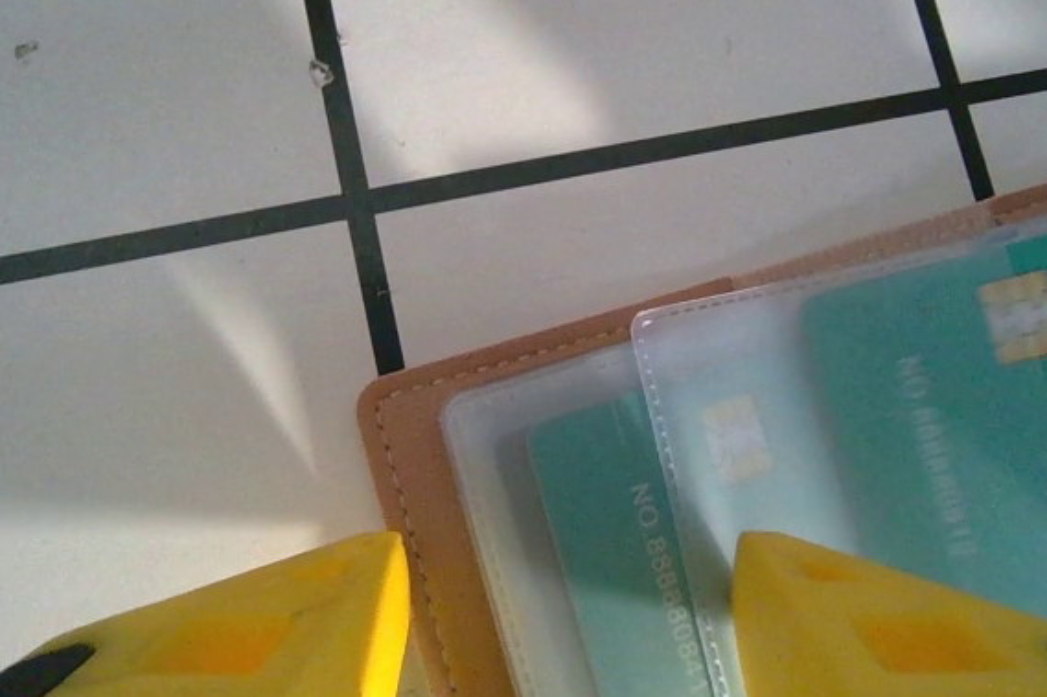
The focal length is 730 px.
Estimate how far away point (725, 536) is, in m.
0.094
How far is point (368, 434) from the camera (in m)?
0.100
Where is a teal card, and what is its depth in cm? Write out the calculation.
Location: (598, 468)
Opposite edges: (571, 594), (681, 565)
Span in the image = √((681 − 571)² + (594 − 565)²) = 114 px
Real span ≈ 1.5 cm
Depth = focal length × real span / span in the image = 730 × 1.5 / 114 = 9.6 cm
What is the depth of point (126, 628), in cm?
6.8
